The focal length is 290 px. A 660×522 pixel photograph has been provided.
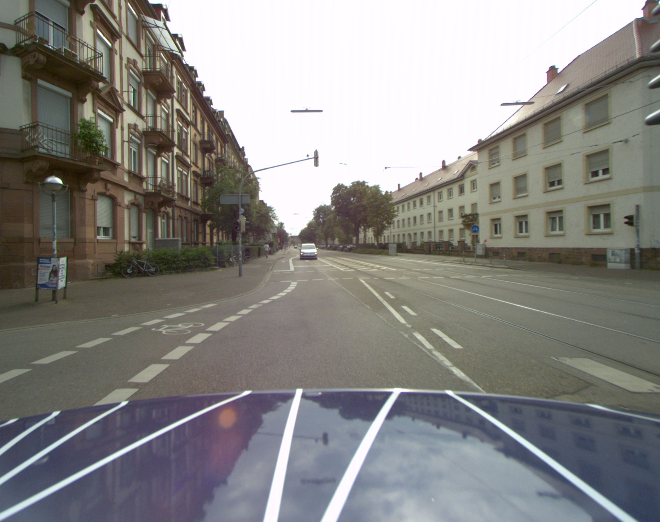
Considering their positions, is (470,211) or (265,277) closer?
(265,277)

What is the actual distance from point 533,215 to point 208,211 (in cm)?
2847

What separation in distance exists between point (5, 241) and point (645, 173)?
2764 centimetres

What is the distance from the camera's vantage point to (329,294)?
9.49m

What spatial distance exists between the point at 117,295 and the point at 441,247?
3789 cm

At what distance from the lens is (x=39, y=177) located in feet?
29.2

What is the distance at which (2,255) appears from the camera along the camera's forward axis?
28.4ft

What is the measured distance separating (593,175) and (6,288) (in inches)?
1127

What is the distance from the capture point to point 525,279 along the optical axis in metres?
13.3

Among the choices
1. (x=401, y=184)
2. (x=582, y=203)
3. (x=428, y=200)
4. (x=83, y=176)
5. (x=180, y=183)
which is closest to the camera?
(x=83, y=176)

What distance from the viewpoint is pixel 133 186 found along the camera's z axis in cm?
1464

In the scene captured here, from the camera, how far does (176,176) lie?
66.6ft

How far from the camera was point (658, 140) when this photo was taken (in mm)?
2220

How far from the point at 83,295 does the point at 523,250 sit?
26.9 meters

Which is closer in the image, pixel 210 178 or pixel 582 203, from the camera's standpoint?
pixel 582 203

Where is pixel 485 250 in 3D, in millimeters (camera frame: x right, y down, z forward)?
(13452, -1050, 27396)

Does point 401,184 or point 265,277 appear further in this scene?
point 401,184

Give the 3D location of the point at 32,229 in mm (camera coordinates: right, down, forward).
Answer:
(-10565, -1088, 9155)

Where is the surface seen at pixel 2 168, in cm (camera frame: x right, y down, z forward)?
(-1109, -309, 851)

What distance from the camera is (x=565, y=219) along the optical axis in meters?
20.1

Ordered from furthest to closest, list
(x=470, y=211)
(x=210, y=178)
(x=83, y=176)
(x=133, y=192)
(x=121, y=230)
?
(x=470, y=211) > (x=210, y=178) > (x=133, y=192) > (x=121, y=230) > (x=83, y=176)

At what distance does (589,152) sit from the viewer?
59.9ft

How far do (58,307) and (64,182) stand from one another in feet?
18.7
